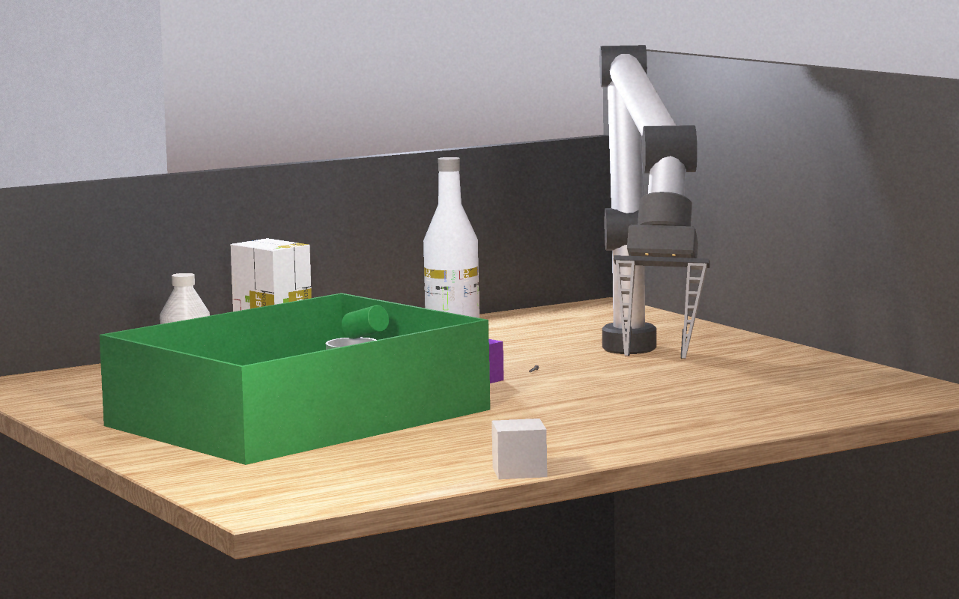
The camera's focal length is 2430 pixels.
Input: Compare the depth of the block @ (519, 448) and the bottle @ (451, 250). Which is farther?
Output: the bottle
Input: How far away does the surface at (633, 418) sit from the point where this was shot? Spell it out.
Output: three hundred ten centimetres
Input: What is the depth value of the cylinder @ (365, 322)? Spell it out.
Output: three hundred nineteen centimetres
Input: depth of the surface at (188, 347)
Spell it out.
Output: three hundred nineteen centimetres
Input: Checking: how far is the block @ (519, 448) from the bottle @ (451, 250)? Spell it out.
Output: sixty centimetres
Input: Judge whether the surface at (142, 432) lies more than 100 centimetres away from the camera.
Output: yep
